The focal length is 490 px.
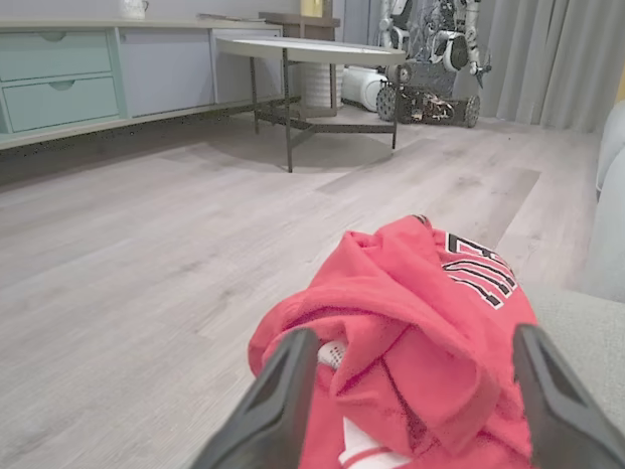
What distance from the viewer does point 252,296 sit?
118.0 centimetres

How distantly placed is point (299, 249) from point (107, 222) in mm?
588

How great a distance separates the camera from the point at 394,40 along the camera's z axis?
11.502 feet

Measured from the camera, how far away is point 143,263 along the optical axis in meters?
1.344

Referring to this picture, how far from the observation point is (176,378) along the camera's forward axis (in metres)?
0.921

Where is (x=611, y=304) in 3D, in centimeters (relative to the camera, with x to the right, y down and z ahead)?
(27.9, 6.3, 41.6)

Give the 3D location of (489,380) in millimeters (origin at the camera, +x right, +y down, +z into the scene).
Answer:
(71, 59, 185)

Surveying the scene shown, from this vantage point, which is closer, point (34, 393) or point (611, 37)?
point (34, 393)

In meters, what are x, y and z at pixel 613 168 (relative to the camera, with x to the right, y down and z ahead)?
(0.853, -0.198, 1.303)

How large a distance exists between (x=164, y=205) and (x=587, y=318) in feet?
4.980

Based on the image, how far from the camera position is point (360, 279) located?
0.253 meters

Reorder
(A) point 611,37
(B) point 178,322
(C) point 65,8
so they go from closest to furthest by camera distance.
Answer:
1. (B) point 178,322
2. (C) point 65,8
3. (A) point 611,37

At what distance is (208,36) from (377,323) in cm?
239.6

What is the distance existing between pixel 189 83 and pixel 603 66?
2.651 m

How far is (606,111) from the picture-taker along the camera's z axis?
3230mm

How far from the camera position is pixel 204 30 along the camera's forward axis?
2369mm

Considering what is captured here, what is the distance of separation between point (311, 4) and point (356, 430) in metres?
3.116

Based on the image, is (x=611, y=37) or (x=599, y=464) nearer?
(x=599, y=464)

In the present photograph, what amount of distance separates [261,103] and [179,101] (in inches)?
23.90

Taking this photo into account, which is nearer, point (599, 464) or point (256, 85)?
point (599, 464)

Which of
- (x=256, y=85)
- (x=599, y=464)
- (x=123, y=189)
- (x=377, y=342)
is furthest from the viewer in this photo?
(x=256, y=85)

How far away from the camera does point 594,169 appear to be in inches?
93.87

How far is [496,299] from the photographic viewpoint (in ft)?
0.913
